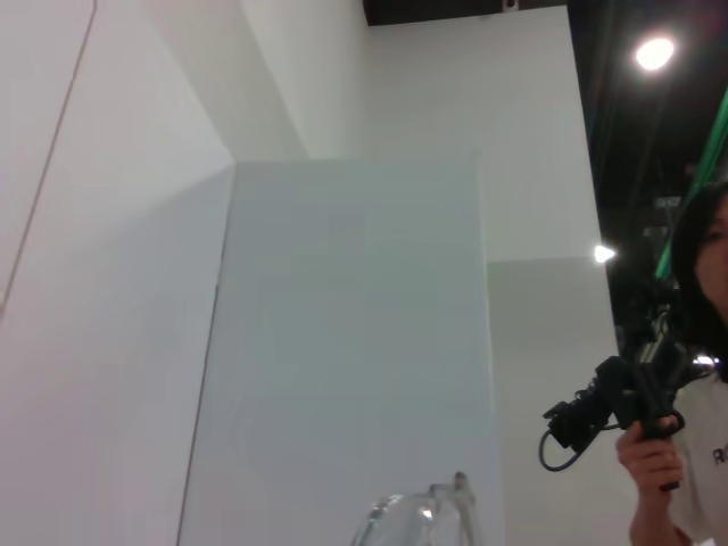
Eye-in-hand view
How far off is point (300, 379) from whoever took this picture?
Answer:
Approximately 94.9 centimeters.
Which has the larger distance to the camera, point (532, 123) or point (404, 461)?
Answer:
Point (532, 123).
how far away is point (185, 356) from the camera in this shot
Answer:
Approximately 92.4 centimeters.
Now find how far point (532, 123) is from point (481, 505).
Answer:
Approximately 190.7 centimeters.
How do point (655, 100) and point (400, 428) compare, which is closer to the camera?
Answer:
Point (400, 428).
How far from the camera would you say point (481, 505) is?
Answer:
Approximately 83.2 centimeters.
Checking: how far is point (404, 461) from point (655, 100)?
Answer:
Approximately 418.4 centimeters.
